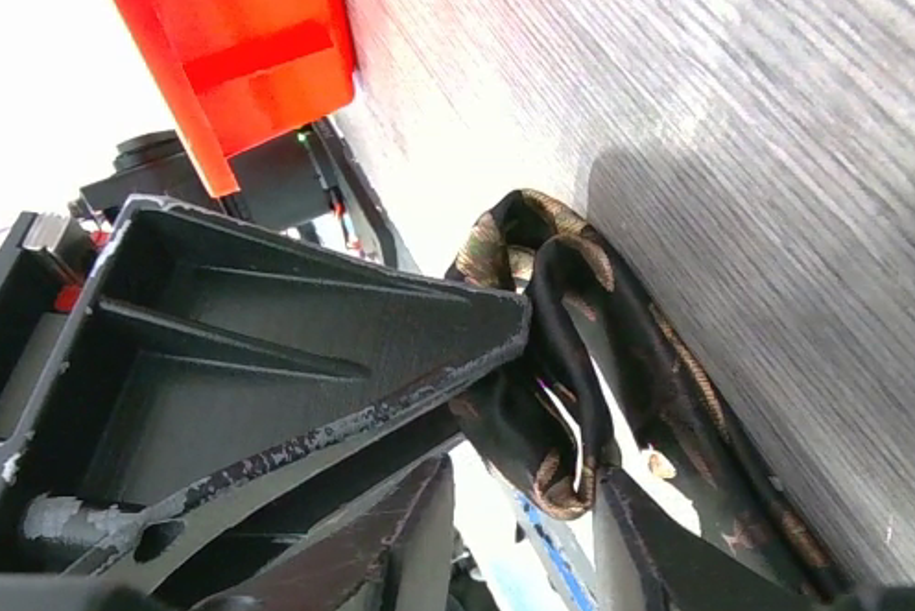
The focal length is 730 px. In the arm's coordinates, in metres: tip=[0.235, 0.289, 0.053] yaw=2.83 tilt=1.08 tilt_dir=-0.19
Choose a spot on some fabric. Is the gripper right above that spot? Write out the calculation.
Fabric: pixel (596, 314)
Going straight down, the gripper lands at: (602, 434)
Gap right in the image ≈ -0.026 m
Gap up in the image ≈ 0.005 m
Image right, in the arm's axes = (cos(yaw), sin(yaw)) = (cos(2.83), sin(2.83)) = (-0.952, 0.307)
Image up, in the arm's axes = (-sin(yaw), cos(yaw)) = (-0.307, -0.952)
Move = gap right × image right + gap up × image up = -0.026 × (-0.952, 0.307) + 0.005 × (-0.307, -0.952) = (0.023, -0.013) m
New position = tip + move = (0.235, 0.289) + (0.023, -0.013) = (0.258, 0.276) m
Length of the move = √(0.023² + (-0.013)²) = 0.026 m
Lined up (within 0.02 m)? 0.026 ≥ 0.02, so no
